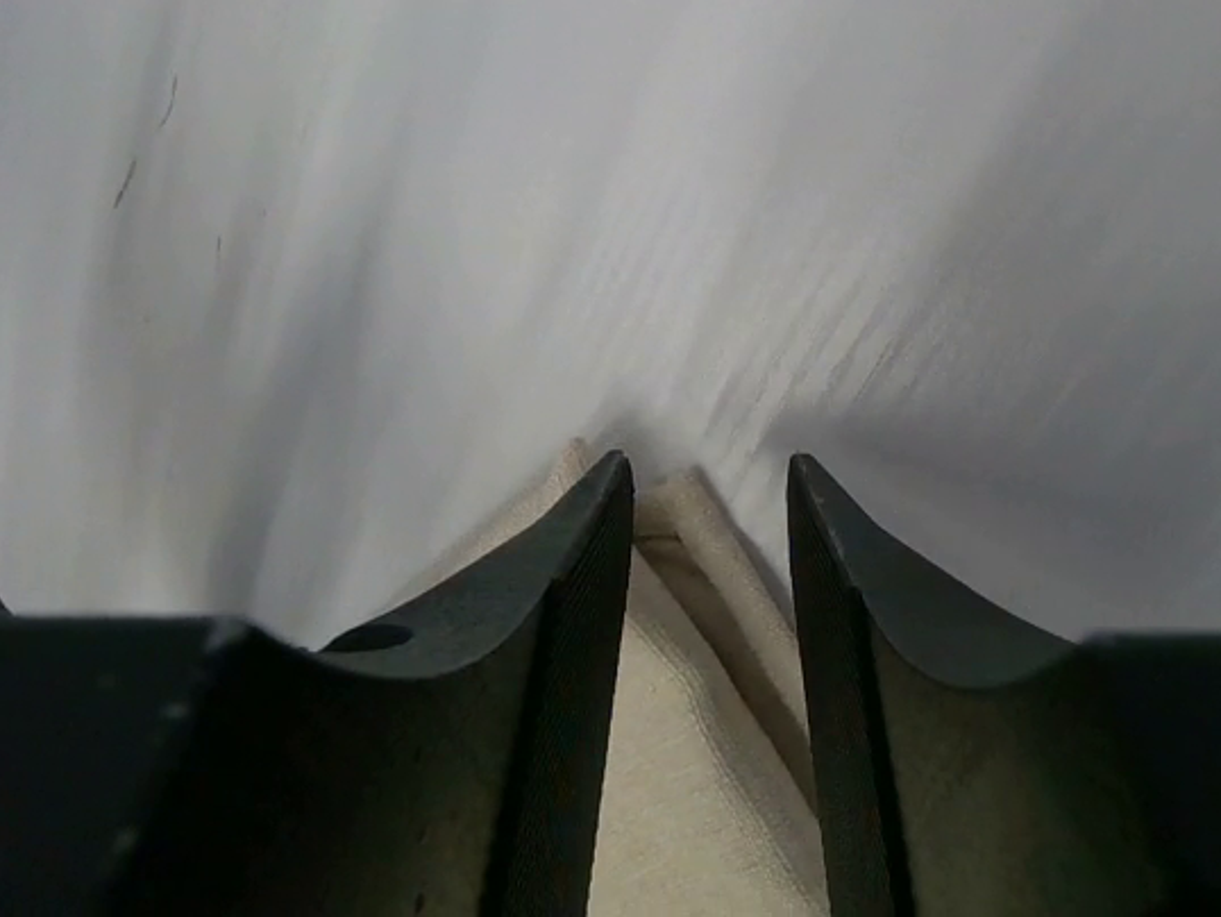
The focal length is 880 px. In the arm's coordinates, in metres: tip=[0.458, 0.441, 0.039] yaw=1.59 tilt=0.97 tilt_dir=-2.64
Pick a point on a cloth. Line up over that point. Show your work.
Cloth: pixel (709, 825)
Going straight down, the gripper lands at: (752, 473)
Gap right in the picture ~ -0.009 m
Gap up in the picture ~ -0.071 m
Picture right, in the arm's axes = (cos(yaw), sin(yaw)) = (cos(1.59), sin(1.59)) = (-0.019, 1.000)
Picture up, in the arm's axes = (-sin(yaw), cos(yaw)) = (-1.000, -0.019)
Move = gap right * picture right + gap up * picture up = -0.009 * (-0.019, 1.000) + (-0.071) * (-1.000, -0.019) = (0.071, -0.008) m
Goal = tip + move = (0.458, 0.441) + (0.071, -0.008) = (0.529, 0.433) m
Distance to move = sqrt(0.071**2 + (-0.008)**2) = 0.071 m
Lined up already (within 0.02 m)? 0.071 >= 0.02, so no
